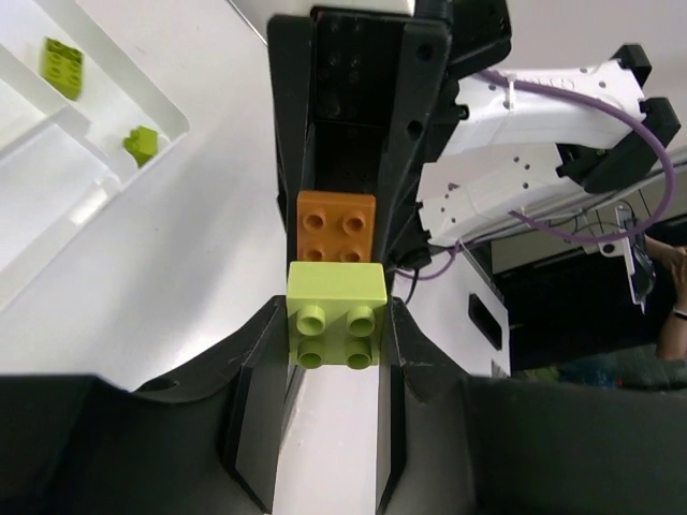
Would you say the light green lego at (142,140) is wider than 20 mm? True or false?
true
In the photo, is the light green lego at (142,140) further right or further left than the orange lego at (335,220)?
left
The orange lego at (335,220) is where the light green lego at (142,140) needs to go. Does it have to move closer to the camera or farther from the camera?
closer
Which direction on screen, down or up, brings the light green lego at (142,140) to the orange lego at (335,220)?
down
